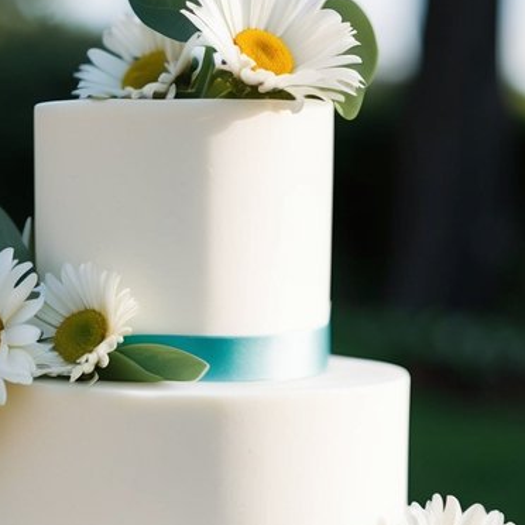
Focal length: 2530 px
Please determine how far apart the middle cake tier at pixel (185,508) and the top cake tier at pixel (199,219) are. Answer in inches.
4.0in

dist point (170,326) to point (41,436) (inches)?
2.4in

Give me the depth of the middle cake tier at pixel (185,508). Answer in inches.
34.4in

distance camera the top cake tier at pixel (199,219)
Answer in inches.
34.8in

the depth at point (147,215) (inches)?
34.8in

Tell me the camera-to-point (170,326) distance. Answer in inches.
35.2in

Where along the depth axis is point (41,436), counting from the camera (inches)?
34.9in

